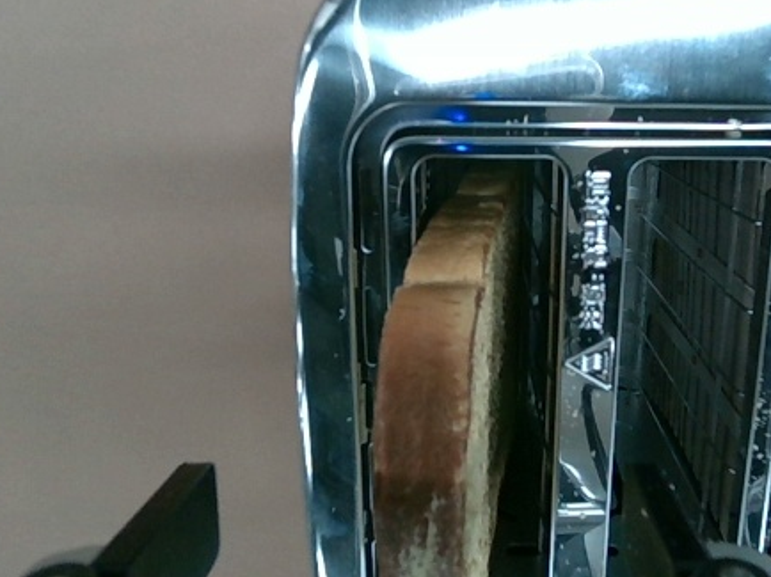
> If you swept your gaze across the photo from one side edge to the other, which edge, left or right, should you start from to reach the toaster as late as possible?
Left
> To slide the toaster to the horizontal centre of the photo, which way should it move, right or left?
Left
